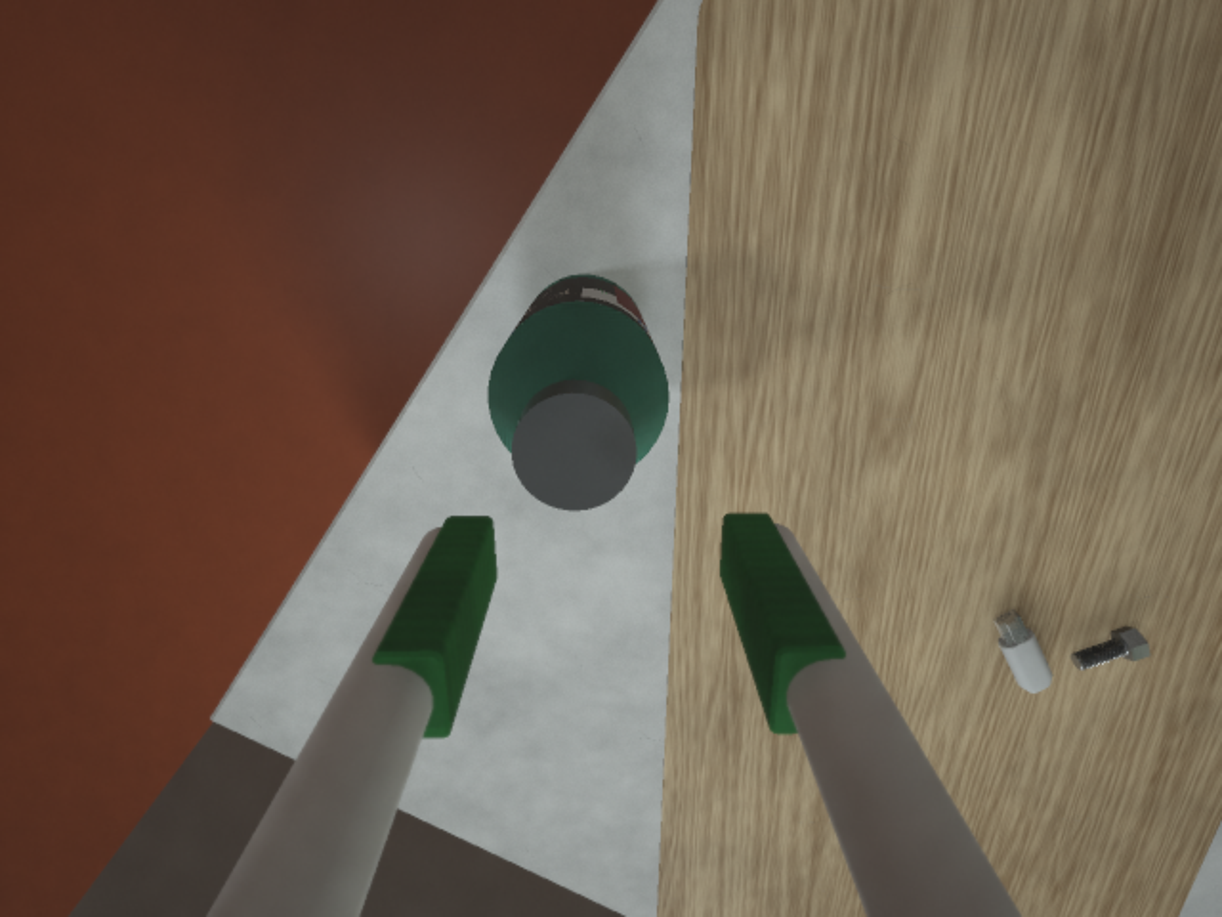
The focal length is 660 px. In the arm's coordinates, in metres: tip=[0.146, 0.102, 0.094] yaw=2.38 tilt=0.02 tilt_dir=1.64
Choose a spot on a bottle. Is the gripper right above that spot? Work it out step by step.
Bottle: at (579, 419)
Spot straight below the gripper: (604, 455)
Gap right in the image ≈ -0.005 m
Gap up in the image ≈ 0.009 m
Image right, in the arm's axes = (cos(yaw), sin(yaw)) = (cos(2.38), sin(2.38)) = (-0.724, 0.690)
Image up, in the arm's axes = (-sin(yaw), cos(yaw)) = (-0.690, -0.724)
Move = gap right * image right + gap up * image up = -0.005 * (-0.724, 0.690) + 0.009 * (-0.690, -0.724) = (-0.003, -0.010) m
Goal = tip + move = (0.146, 0.102) + (-0.003, -0.010) = (0.143, 0.092) m
Length of the move = sqrt((-0.003)^2 + (-0.010)^2) = 0.010 m
Lined up (within 0.02 m)? 0.010 < 0.02, so yes
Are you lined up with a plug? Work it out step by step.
Plug: at (1022, 652)
Spot straight below the gripper: (604, 455)
Gap right in the image ≈ 0.227 m
Gap up in the image ≈ -0.169 m
Image right, in the arm's axes = (cos(yaw), sin(yaw)) = (cos(2.38), sin(2.38)) = (-0.724, 0.690)
Image up, in the arm's axes = (-sin(yaw), cos(yaw)) = (-0.690, -0.724)
Move = gap right * image right + gap up * image up = 0.227 * (-0.724, 0.690) + (-0.169) * (-0.690, -0.724) = (-0.048, 0.279) m
Goal = tip + move = (0.146, 0.102) + (-0.048, 0.279) = (0.098, 0.381) m
Length of the move = sqrt((-0.048)^2 + 0.279^2) = 0.283 m
Lined up (within 0.02 m)? 0.283 >= 0.02, so no
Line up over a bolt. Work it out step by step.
Bolt: at (1114, 648)
Spot straight below the gripper: (604, 455)
Gap right in the image ≈ 0.277 m
Gap up in the image ≈ -0.169 m
Image right, in the arm's axes = (cos(yaw), sin(yaw)) = (cos(2.38), sin(2.38)) = (-0.724, 0.690)
Image up, in the arm's axes = (-sin(yaw), cos(yaw)) = (-0.690, -0.724)
Move = gap right * image right + gap up * image up = 0.277 * (-0.724, 0.690) + (-0.169) * (-0.690, -0.724) = (-0.084, 0.313) m
Goal = tip + move = (0.146, 0.102) + (-0.084, 0.313) = (0.062, 0.415) m
Length of the move = sqrt((-0.084)^2 + 0.313^2) = 0.324 m
Lined up to begin with (within 0.02 m)? 0.324 >= 0.02, so no
